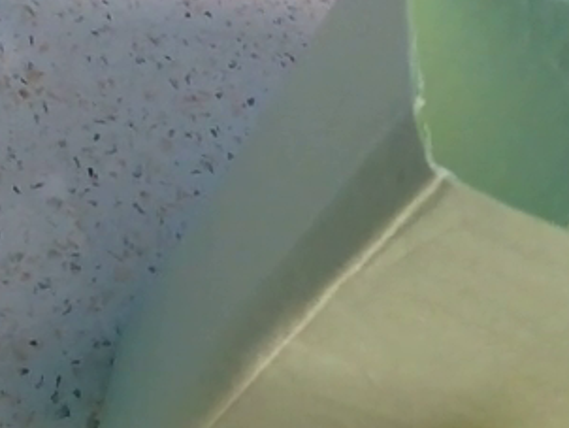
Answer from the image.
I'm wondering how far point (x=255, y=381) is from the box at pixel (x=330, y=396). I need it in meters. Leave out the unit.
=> 0.009
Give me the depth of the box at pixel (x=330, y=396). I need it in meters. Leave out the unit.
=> 0.084
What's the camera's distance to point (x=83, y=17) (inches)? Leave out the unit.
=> 7.6
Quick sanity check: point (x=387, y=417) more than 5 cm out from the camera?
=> yep
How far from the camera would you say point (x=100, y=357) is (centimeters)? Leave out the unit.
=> 15.2
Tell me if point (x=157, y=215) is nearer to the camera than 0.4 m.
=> yep
